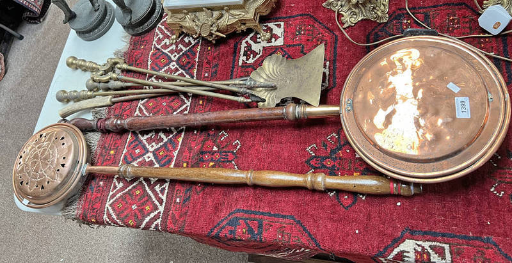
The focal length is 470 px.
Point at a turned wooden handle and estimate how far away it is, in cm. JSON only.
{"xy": [265, 180], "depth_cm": 95.7}
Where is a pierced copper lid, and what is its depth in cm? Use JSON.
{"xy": [49, 166], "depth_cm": 108.6}
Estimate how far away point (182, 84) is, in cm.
111.5
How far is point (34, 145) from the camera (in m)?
1.12
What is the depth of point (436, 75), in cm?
88.7
